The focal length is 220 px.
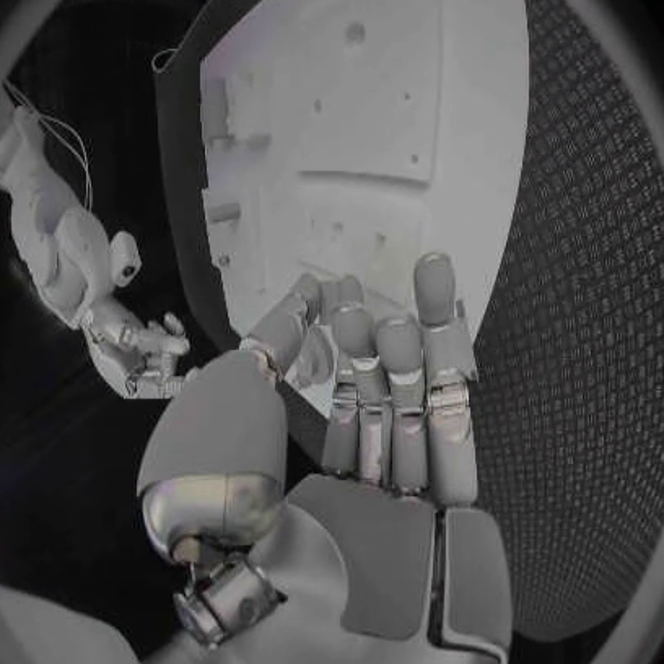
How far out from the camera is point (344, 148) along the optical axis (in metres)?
0.134

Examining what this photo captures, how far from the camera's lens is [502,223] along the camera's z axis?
97mm

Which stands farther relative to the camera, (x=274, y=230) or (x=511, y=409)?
(x=274, y=230)

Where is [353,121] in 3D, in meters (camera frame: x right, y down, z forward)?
(0.016, -0.112, 0.122)

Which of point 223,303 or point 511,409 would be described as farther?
point 223,303

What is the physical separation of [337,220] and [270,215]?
0.091 meters

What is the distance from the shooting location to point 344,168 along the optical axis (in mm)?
139

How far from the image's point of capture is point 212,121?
0.181m

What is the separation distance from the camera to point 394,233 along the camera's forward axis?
13.2 centimetres

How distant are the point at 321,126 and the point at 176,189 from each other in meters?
0.466

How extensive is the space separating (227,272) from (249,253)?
99 mm

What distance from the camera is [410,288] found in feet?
0.453

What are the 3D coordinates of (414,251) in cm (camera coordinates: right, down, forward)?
(5.1, -4.0, 12.8)

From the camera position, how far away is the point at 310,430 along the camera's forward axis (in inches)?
12.42

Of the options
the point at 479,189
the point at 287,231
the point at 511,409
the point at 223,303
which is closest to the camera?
the point at 479,189

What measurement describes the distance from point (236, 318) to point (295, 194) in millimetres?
229

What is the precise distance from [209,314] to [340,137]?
1.514 ft

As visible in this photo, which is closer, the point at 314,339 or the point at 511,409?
the point at 511,409

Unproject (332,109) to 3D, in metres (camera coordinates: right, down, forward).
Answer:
(0.002, -0.126, 0.127)

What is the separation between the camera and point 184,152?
322mm

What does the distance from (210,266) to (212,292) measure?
0.172ft

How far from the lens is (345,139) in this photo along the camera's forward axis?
0.427ft

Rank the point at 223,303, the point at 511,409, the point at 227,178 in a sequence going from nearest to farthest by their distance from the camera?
1. the point at 511,409
2. the point at 227,178
3. the point at 223,303
